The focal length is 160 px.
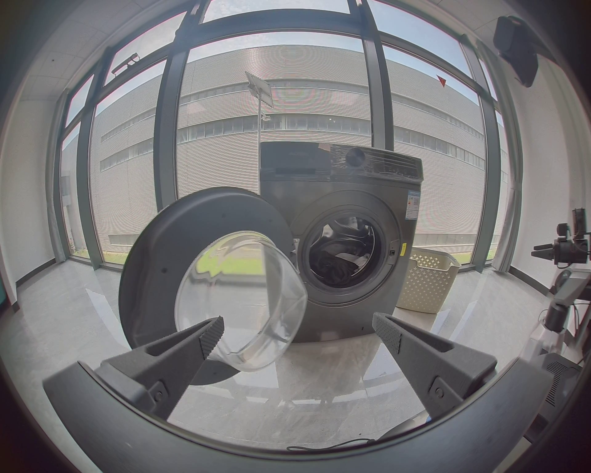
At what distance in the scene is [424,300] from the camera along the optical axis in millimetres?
789

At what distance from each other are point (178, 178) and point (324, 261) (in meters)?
1.187

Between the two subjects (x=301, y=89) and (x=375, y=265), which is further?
(x=301, y=89)

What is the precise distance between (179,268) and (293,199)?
373 mm

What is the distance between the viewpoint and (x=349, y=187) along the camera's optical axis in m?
0.492

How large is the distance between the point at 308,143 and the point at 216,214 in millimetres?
359

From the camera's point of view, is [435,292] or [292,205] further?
[435,292]

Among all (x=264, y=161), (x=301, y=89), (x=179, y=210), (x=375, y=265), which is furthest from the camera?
(x=301, y=89)

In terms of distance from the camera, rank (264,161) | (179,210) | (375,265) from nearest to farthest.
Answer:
(179,210), (264,161), (375,265)

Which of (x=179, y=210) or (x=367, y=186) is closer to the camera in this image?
(x=179, y=210)

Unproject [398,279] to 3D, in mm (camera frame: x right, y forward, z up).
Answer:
(451, 614, -191)

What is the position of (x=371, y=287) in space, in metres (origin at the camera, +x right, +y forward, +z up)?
(0.324, 0.618, -0.215)

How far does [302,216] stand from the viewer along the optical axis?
20.34 inches

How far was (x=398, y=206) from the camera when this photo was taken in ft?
1.705

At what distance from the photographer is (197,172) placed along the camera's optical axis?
1.003 m

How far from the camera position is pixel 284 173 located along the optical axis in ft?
1.533

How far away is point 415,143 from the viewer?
92.5 centimetres

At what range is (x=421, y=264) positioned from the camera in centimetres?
95.0

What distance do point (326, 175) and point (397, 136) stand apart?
0.943 meters

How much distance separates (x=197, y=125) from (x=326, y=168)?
43.31 inches

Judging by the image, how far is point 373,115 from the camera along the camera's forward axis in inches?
34.36

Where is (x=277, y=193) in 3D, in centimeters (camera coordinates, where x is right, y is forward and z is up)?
(-5.4, 48.7, 13.1)

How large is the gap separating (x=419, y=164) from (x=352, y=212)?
0.334 meters
